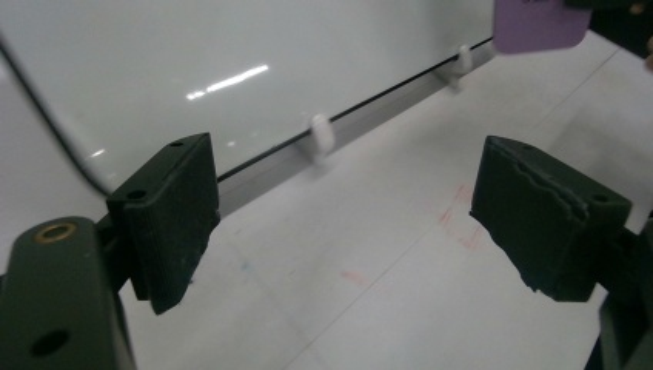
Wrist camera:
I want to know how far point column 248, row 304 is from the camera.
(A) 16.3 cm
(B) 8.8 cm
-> (A) 16.3 cm
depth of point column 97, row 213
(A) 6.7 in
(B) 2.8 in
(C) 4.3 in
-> (A) 6.7 in
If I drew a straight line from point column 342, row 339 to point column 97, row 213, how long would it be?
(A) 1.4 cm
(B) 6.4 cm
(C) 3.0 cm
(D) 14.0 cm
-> (D) 14.0 cm
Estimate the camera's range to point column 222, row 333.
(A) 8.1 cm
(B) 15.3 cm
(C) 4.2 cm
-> (B) 15.3 cm
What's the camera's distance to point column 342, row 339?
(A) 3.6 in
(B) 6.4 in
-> (B) 6.4 in
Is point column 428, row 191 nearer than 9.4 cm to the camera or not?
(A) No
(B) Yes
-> (A) No
